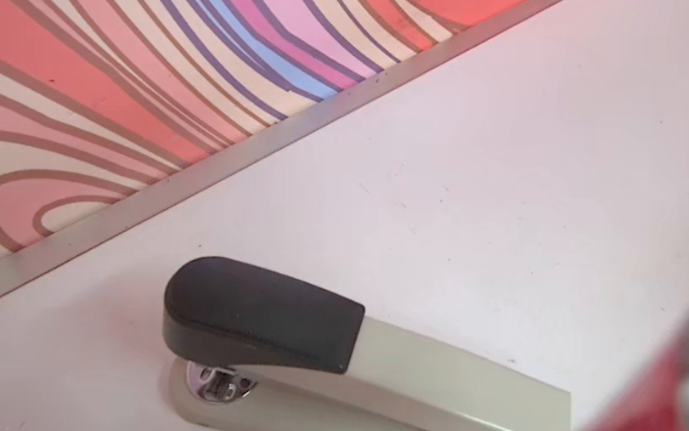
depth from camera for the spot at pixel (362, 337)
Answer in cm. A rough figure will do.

20

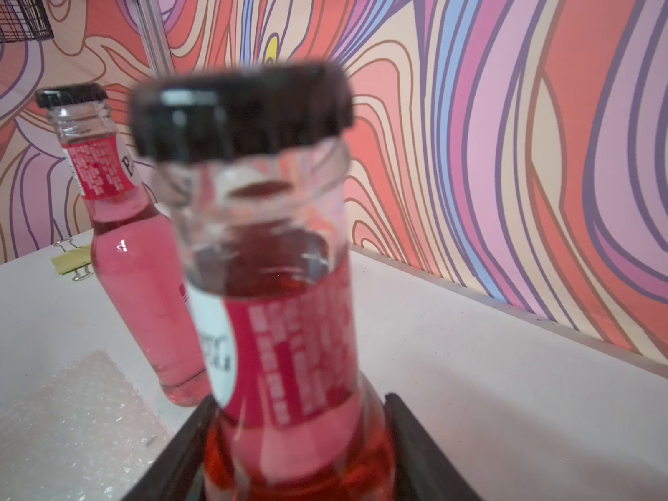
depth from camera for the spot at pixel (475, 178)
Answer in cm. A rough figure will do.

30

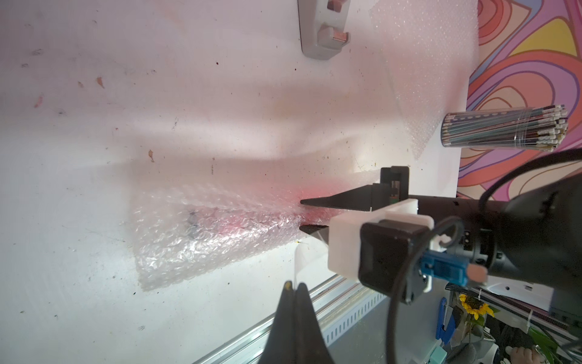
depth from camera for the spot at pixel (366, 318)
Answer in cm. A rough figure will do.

44

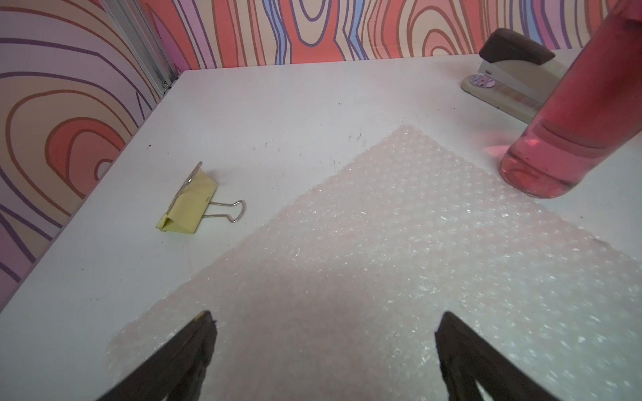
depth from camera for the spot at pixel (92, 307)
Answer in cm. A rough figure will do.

17

